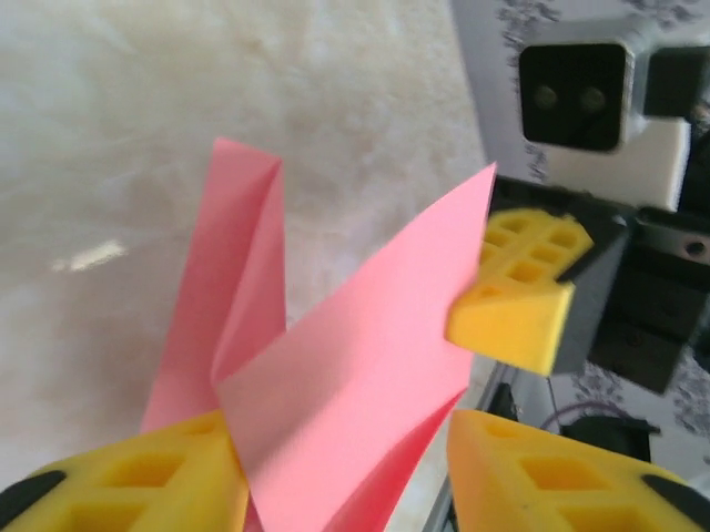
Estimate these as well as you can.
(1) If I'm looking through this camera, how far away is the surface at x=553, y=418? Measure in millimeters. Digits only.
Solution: 720
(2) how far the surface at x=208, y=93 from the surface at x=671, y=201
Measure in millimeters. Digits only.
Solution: 201
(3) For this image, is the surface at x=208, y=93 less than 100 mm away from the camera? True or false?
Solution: false
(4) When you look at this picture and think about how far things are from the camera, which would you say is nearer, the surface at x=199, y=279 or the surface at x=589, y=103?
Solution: surface at x=589, y=103
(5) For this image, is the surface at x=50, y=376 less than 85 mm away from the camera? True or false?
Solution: false
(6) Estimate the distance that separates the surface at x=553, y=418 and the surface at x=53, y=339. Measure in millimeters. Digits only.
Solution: 756
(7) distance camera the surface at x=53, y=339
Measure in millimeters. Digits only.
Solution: 147
